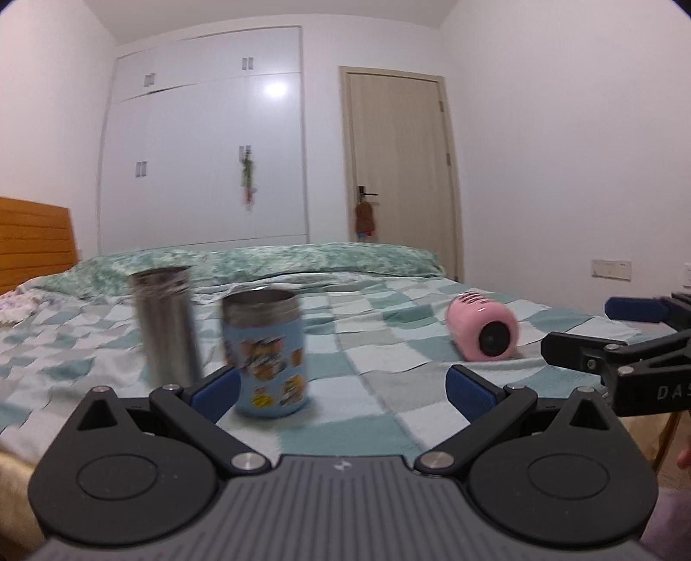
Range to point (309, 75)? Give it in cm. 215.3
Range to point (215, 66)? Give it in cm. 201.1
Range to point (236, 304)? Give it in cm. 26.3
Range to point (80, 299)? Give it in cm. 93.4
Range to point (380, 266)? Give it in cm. 116.8
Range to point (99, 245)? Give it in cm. 202.2
